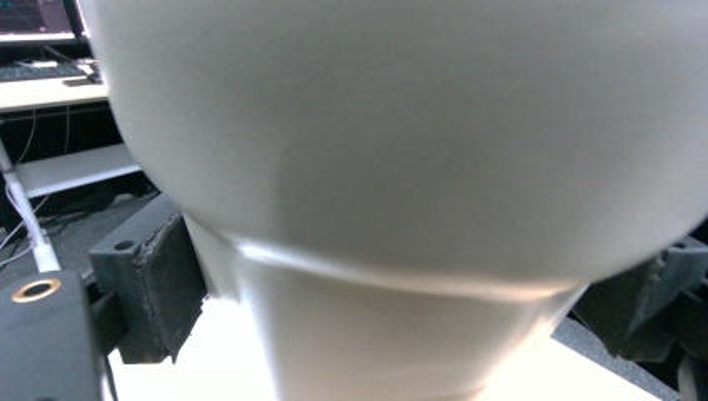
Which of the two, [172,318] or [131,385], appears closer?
[172,318]

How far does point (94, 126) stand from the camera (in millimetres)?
1683

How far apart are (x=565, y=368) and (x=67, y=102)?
1393mm

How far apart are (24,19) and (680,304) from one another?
6.665 ft

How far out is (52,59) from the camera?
144.7 cm

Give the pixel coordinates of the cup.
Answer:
(401, 167)

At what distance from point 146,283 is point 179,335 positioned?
16 mm

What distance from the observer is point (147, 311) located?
0.07m

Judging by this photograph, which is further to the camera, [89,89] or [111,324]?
[89,89]

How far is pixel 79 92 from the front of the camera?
114.5 centimetres

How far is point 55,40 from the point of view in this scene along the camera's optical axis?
1.45m

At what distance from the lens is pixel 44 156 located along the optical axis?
1.59 m

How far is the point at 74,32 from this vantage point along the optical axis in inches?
58.50

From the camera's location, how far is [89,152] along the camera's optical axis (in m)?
1.62

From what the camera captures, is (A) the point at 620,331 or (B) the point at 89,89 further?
(B) the point at 89,89

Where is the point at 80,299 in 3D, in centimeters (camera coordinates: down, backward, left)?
(1.7, -6.1, 4.6)

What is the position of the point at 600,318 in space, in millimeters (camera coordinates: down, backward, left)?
(26, -78, -54)
